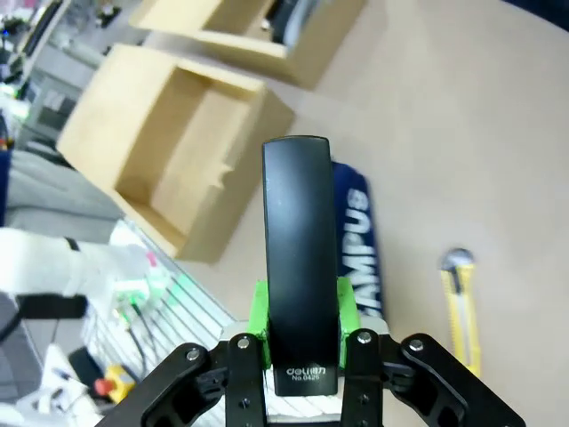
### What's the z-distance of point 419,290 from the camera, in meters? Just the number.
0.332

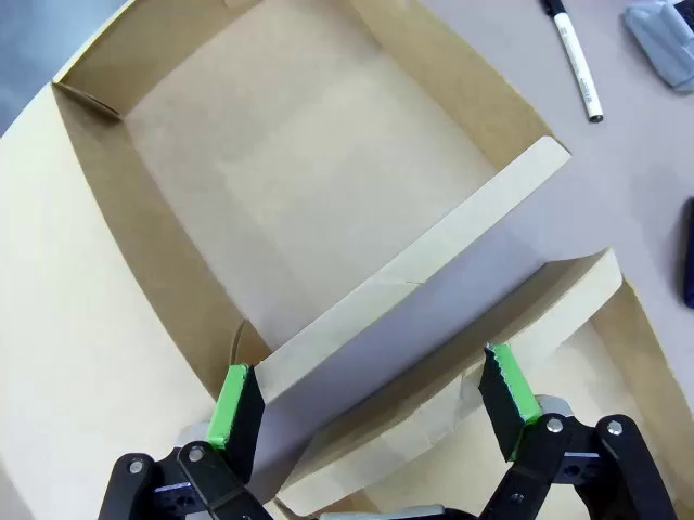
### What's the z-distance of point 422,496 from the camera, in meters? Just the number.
0.224

